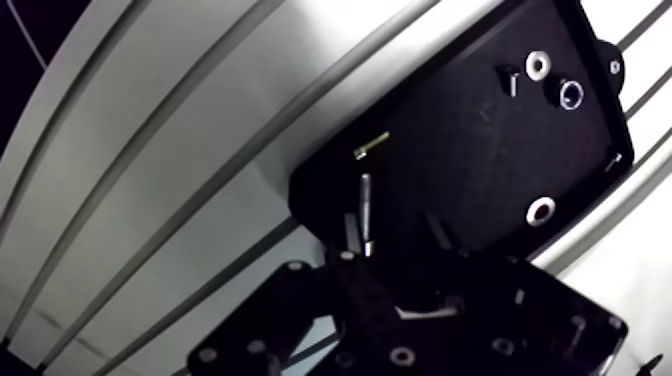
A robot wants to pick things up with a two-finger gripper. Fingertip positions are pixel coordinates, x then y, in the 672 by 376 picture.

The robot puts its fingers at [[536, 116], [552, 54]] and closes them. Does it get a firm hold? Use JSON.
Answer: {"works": false, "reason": "slips"}

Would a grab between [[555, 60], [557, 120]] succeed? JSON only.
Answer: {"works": true}

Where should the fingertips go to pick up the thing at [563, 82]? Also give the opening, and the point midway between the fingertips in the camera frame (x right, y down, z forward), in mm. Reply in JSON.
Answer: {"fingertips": [[549, 124], [572, 59]], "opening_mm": 43, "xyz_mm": [142, -59, 190]}

